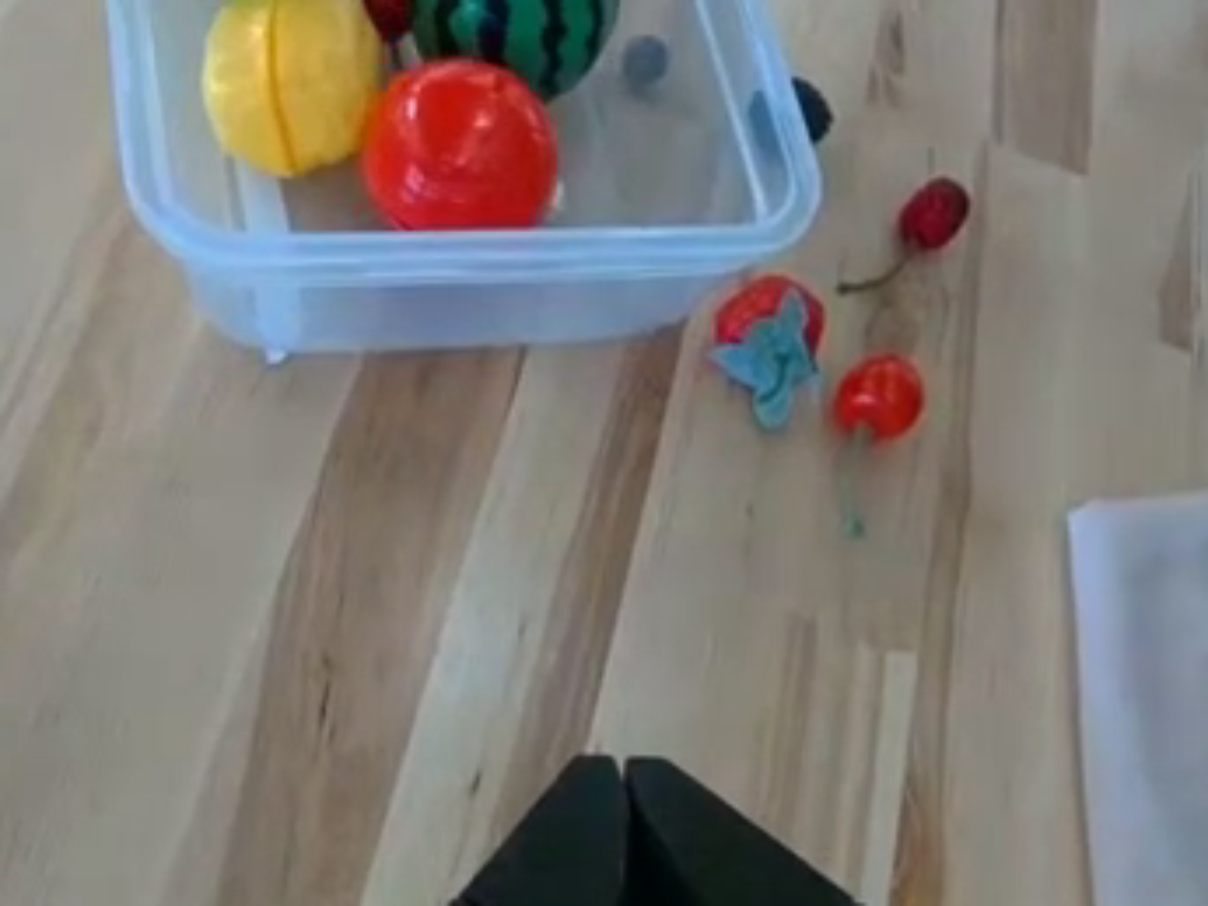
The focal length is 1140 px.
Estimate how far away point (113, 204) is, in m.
0.314
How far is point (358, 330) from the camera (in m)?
0.302
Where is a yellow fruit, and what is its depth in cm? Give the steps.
Pixel: (292, 54)
Opposite edges: (204, 78), (376, 78)
Apparent size = 376 - 204 = 172 px
Physical size ≈ 4.6 cm
Depth = focal length × physical size / apparent size = 1140 × 4.6 / 172 = 30.5 cm
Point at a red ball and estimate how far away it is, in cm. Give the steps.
Pixel: (463, 141)
Opposite edges: (365, 145), (554, 145)
Apparent size = 554 - 365 = 189 px
Physical size ≈ 5.2 cm
Depth = focal length × physical size / apparent size = 1140 × 5.2 / 189 = 31.4 cm
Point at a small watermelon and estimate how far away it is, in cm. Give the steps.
Pixel: (554, 33)
Opposite edges: (418, 40), (604, 40)
Apparent size = 604 - 418 = 186 px
Physical size ≈ 5.4 cm
Depth = focal length × physical size / apparent size = 1140 × 5.4 / 186 = 33.1 cm
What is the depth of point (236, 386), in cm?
30.2
